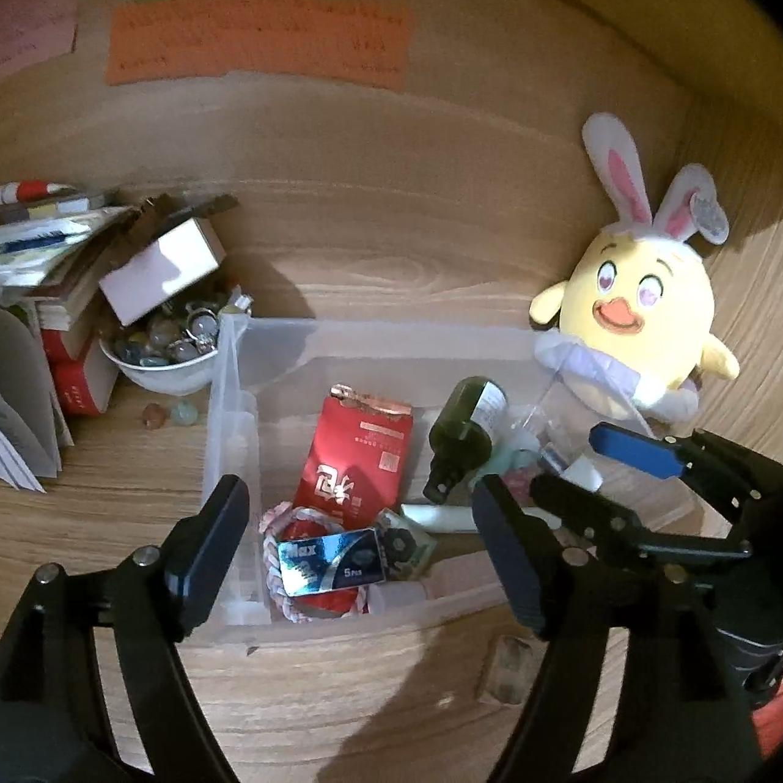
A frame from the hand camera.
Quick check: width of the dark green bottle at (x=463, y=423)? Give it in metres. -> Something like 0.041 m.
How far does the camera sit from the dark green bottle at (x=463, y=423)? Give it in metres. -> About 0.217 m from the camera.
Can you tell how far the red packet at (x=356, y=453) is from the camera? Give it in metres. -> Looks like 0.212 m.
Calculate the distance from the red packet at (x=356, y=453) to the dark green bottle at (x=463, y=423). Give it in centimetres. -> Around 6.6 cm.
